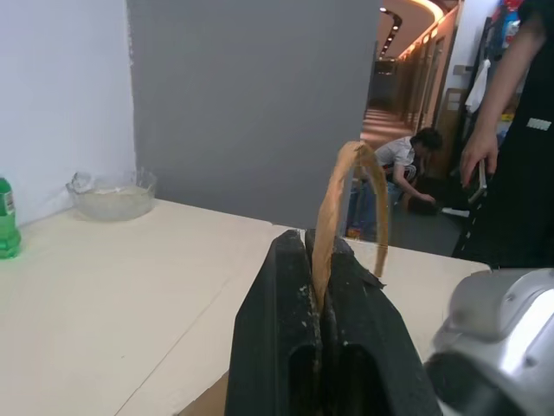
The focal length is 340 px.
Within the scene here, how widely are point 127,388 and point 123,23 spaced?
71.8 cm

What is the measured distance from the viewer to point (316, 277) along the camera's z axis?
0.069 m

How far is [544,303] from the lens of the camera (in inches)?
6.52

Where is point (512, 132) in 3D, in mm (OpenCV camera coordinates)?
(615, -206, 881)

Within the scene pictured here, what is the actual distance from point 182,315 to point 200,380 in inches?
4.06

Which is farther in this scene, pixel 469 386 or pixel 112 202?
pixel 112 202

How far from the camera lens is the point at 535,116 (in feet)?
2.775

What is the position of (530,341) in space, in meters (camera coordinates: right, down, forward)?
(0.122, 0.063, 0.163)

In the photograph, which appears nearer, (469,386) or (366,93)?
(469,386)

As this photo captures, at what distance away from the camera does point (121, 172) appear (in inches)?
30.99

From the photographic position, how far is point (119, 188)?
753mm

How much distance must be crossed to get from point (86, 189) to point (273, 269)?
0.741 m

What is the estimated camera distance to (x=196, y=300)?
442mm

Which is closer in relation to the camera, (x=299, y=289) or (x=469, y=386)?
(x=299, y=289)

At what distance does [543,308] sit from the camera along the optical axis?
0.542 feet

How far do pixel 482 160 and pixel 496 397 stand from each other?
0.884 m

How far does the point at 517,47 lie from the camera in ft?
2.799

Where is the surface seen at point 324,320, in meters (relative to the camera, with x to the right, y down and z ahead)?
(0.009, 0.020, 0.063)

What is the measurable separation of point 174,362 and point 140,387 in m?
0.040

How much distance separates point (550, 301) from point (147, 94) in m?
0.811

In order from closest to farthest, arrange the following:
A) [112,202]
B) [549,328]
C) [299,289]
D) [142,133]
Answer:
[299,289] < [549,328] < [112,202] < [142,133]

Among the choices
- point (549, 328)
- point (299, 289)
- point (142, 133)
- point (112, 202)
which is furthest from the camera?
point (142, 133)

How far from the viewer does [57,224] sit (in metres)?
0.620
